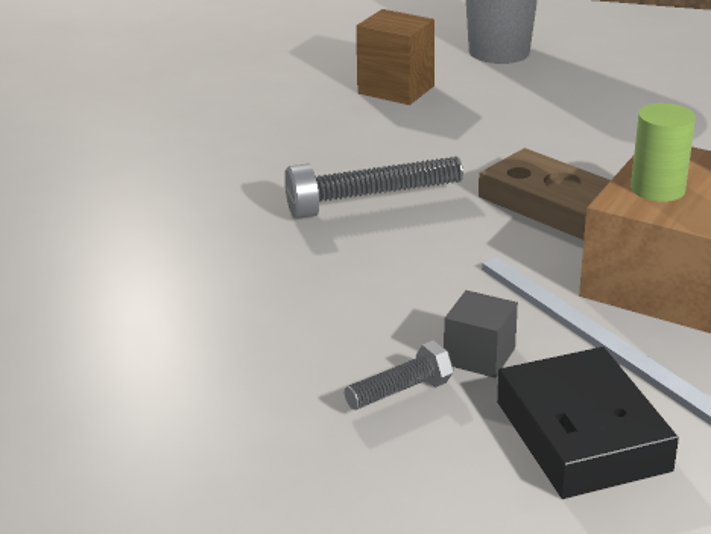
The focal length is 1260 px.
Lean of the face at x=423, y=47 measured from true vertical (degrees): 0
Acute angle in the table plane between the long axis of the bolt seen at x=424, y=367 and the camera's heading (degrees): 58
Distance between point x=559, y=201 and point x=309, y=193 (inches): 5.6
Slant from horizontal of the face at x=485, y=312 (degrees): 0
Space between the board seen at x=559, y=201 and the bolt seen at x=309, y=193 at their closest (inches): 0.4
